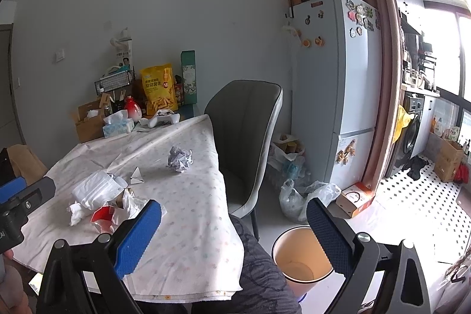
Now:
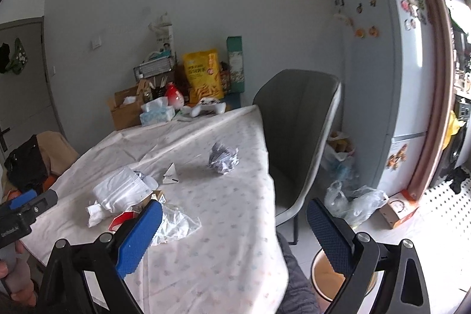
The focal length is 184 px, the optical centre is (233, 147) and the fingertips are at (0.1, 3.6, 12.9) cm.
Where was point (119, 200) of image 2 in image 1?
[97, 198]
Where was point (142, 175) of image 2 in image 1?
[113, 176]
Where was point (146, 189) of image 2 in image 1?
[118, 187]
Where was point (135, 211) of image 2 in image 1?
[111, 205]
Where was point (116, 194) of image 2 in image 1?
[93, 193]
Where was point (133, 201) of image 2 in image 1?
[108, 198]
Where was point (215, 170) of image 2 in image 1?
[174, 169]
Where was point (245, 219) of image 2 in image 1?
[201, 204]
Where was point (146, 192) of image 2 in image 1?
[119, 190]
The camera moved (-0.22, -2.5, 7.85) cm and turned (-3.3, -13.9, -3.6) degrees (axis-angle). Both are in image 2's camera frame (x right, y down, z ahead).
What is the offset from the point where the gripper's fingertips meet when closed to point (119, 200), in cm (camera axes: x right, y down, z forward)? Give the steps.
In image 1: (97, 198)
Lens distortion: too large to triangulate
Estimated depth ≈ 27.4 cm
Right of the camera ≈ -20.3 cm
Down from the camera ≈ 9.6 cm
From the fingertips = (right, down, depth) - fingertips = (-20.3, 9.6, 27.4) - (0.1, 3.6, 12.9) = (-20.4, 6.0, 14.5) cm
Would closing now pinch that exact spot? no
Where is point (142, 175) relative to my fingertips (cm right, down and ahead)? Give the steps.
In image 1: (113, 176)
Lens distortion: too large to triangulate
Estimated depth ≈ 32.8 cm
Right of the camera ≈ -17.9 cm
Down from the camera ≈ 5.5 cm
From the fingertips = (right, down, depth) - fingertips = (-17.9, 5.5, 32.8) - (0.1, 3.6, 12.9) = (-18.0, 1.9, 19.9) cm
Would closing now pinch that exact spot? no
